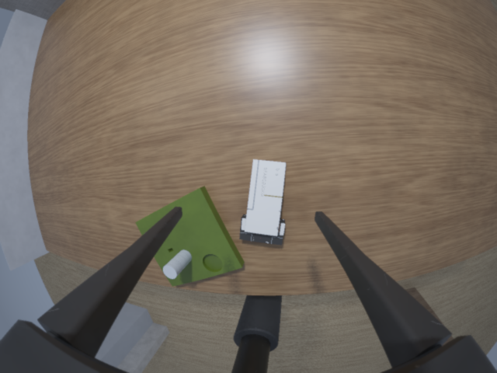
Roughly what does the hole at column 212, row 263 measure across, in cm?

3.3

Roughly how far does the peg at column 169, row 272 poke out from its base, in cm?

5.2

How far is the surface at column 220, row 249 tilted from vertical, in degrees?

90

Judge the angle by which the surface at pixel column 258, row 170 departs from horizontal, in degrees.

13

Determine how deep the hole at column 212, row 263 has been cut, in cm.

0.7

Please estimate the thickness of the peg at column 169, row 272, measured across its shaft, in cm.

2.3

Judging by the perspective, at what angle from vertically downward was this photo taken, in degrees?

14

